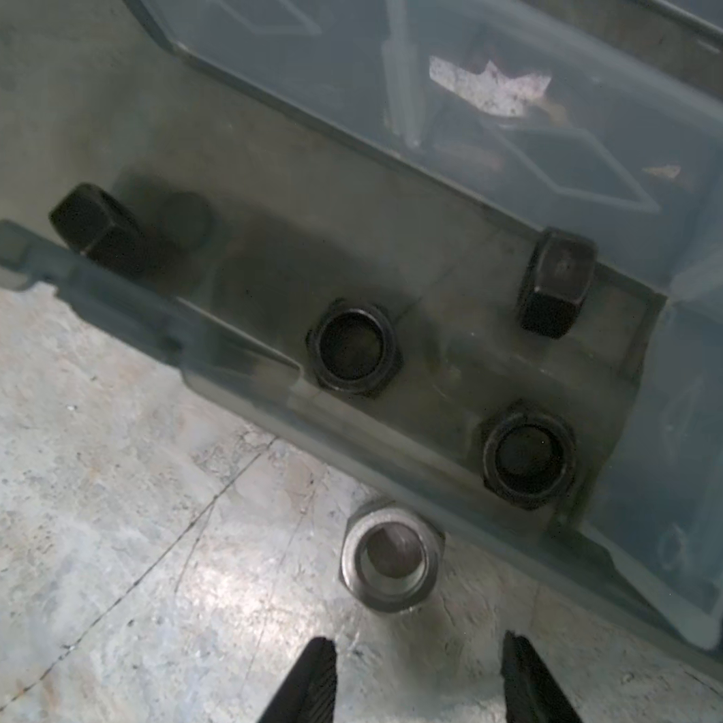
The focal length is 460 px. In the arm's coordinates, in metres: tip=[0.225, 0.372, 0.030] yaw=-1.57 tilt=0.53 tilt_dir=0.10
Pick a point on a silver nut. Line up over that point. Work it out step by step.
Silver nut: pixel (394, 544)
Where the gripper would land: (414, 616)
Offset right in the image ≈ -0.005 m
Offset up in the image ≈ 0.017 m
Image right, in the arm's axes = (cos(yaw), sin(yaw)) = (cos(-1.57), sin(-1.57)) = (0.001, -1.000)
Image up, in the arm's axes = (-sin(yaw), cos(yaw)) = (1.000, 0.001)
Move = offset right · image right + offset up · image up = -0.005 · (0.001, -1.000) + 0.017 · (1.000, 0.001) = (0.017, 0.005) m
Goal = tip + move = (0.225, 0.372) + (0.017, 0.005) = (0.242, 0.377) m
Length of the move = √(0.017² + 0.005²) = 0.018 m
Lined up before moving (within 0.02 m)? 0.018 < 0.02, so yes
